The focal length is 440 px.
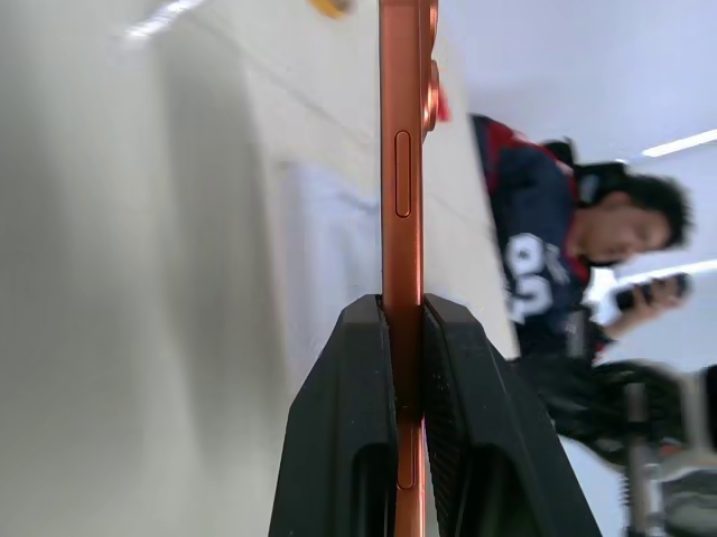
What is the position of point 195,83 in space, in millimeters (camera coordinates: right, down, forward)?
(-77, -88, 207)

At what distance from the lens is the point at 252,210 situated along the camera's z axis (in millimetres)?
223

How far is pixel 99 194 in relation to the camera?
15.2 centimetres

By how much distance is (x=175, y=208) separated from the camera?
18.0 cm

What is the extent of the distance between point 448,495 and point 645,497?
0.198m

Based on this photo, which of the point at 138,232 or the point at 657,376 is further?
the point at 657,376

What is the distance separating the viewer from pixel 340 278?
0.278 meters

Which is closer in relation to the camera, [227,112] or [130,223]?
[130,223]

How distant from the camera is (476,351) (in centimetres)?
7.1

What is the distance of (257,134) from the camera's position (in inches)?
9.46

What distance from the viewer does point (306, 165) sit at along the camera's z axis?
275 millimetres

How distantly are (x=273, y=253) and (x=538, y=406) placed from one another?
7.16 inches

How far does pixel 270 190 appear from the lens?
240 mm

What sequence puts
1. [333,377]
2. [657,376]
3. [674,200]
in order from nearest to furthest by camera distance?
[333,377] < [657,376] < [674,200]

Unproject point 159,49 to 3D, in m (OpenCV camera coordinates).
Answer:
(-0.087, -0.096, 0.191)

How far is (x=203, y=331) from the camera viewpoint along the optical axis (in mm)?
178

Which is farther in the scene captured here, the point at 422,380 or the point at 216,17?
the point at 216,17

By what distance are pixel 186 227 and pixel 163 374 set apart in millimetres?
60

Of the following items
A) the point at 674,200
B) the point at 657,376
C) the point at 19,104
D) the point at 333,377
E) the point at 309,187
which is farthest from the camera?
the point at 674,200

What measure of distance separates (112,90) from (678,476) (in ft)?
0.973

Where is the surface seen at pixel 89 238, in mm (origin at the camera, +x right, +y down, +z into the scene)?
(-89, -10, 145)

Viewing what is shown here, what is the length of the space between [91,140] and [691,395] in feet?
0.921
